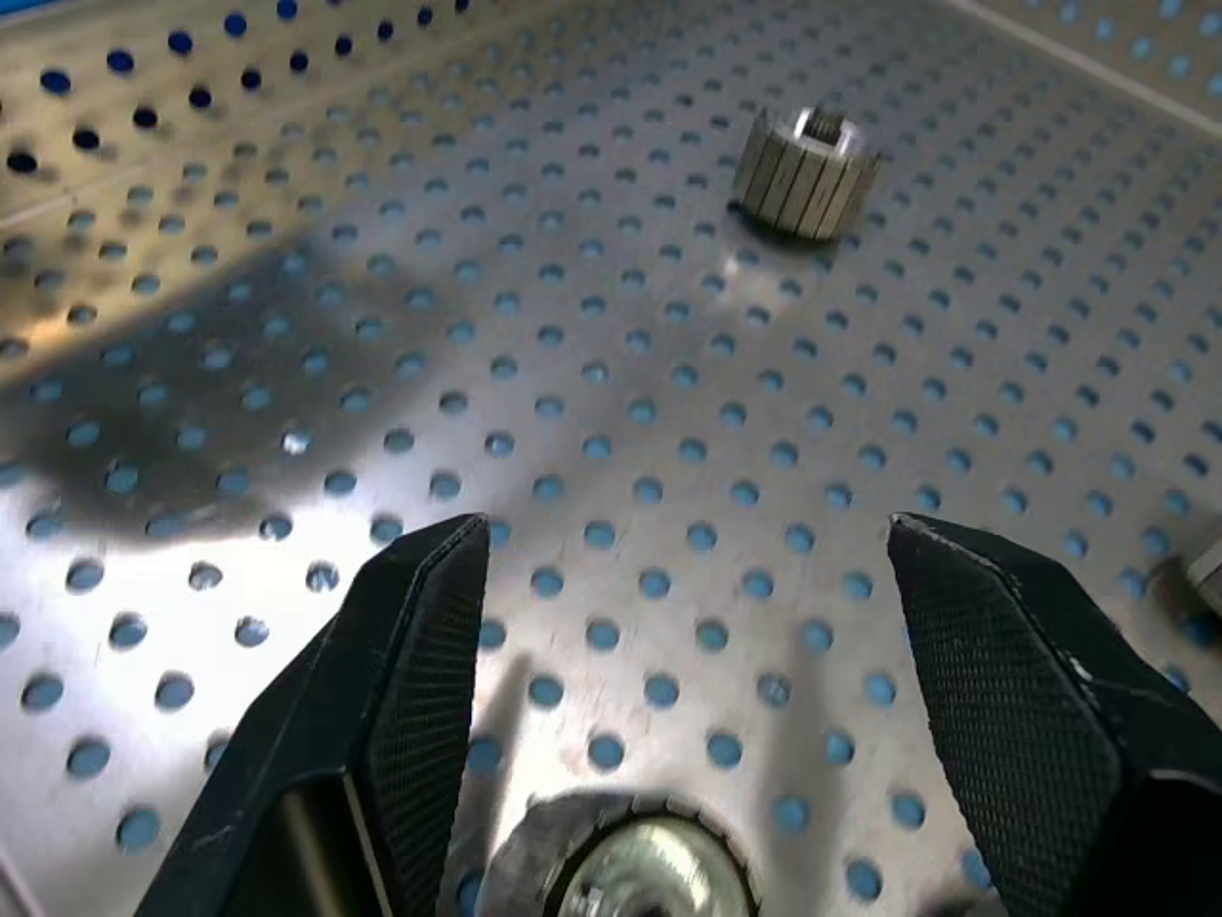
In reality, the roller at 810,172 is 0.035 m wide.
